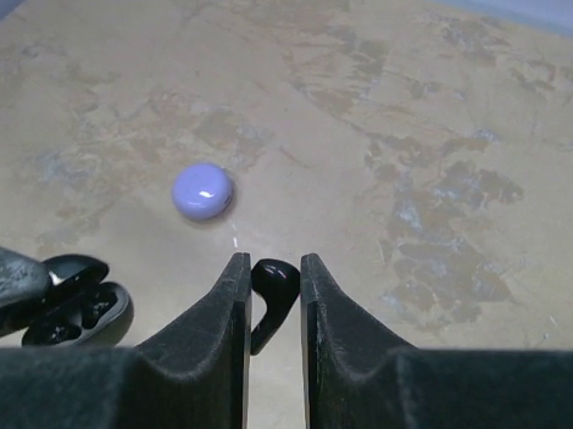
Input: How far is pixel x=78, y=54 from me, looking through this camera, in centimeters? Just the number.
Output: 51.7
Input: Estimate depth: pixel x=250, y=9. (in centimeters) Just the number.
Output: 51.8
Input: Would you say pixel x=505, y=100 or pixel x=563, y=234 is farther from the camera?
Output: pixel x=505, y=100
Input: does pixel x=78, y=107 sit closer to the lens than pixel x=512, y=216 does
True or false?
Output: False
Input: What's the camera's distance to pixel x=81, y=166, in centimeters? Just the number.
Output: 43.9
